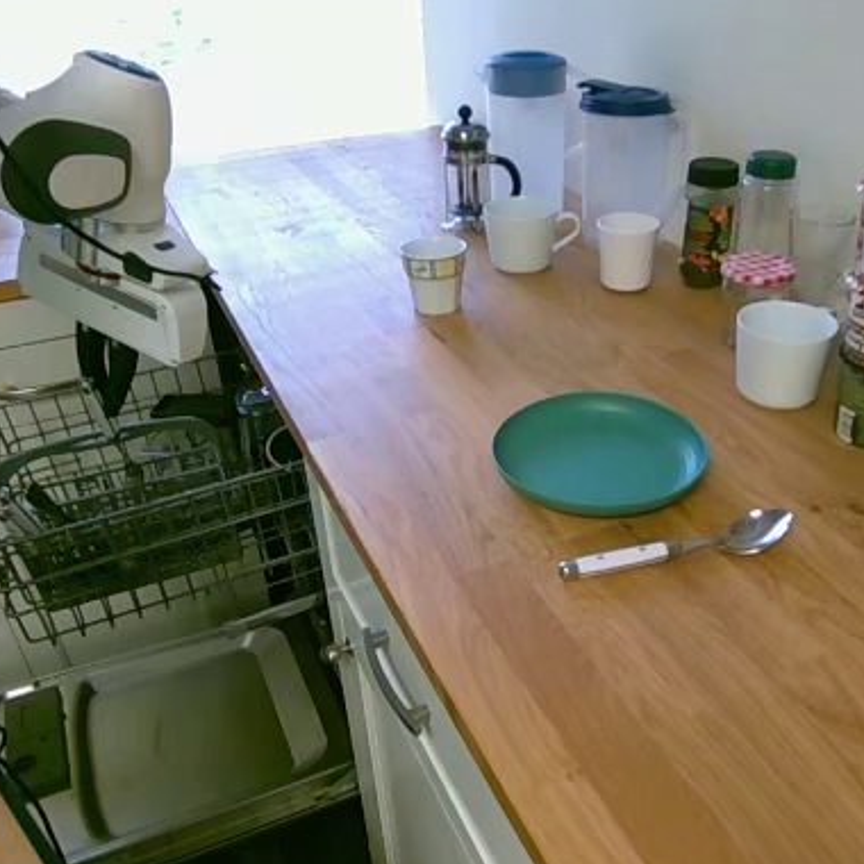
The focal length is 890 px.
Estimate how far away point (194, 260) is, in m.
0.828
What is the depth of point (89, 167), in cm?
70.6
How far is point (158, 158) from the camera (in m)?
0.777
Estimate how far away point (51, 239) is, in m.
0.836
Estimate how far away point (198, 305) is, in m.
0.835
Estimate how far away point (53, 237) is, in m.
0.837
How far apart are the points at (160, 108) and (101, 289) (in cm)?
18.5
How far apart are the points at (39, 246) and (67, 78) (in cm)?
19.4
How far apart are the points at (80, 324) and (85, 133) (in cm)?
23.2
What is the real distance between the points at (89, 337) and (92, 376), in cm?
4.2
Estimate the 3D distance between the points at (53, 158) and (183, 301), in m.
0.169
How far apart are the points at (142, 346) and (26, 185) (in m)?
0.196
